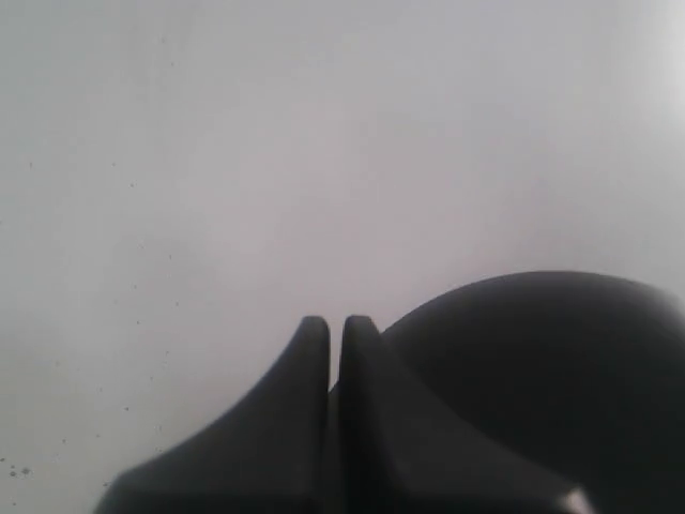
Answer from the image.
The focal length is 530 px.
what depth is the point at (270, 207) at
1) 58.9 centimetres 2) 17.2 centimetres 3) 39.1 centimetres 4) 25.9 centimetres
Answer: 1)
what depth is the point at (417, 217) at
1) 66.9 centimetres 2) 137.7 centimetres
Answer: 1)
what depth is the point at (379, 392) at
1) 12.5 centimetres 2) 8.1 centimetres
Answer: 2)
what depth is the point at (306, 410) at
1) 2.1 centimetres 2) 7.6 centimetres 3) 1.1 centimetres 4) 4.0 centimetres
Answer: 2)
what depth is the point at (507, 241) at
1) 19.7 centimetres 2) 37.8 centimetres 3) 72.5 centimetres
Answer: 3)
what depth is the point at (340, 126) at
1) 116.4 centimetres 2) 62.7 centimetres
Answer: 2)
